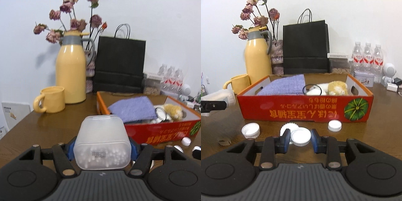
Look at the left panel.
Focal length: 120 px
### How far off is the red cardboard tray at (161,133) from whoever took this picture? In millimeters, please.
I'd estimate 232 mm.

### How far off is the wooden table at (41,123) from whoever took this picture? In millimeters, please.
I'd estimate 319 mm.

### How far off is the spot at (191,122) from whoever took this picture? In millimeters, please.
I'd estimate 244 mm.

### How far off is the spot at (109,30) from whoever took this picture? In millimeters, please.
I'd estimate 608 mm.

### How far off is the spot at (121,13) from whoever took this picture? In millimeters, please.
I'd estimate 561 mm.

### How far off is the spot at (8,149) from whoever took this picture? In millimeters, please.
I'd estimate 194 mm.

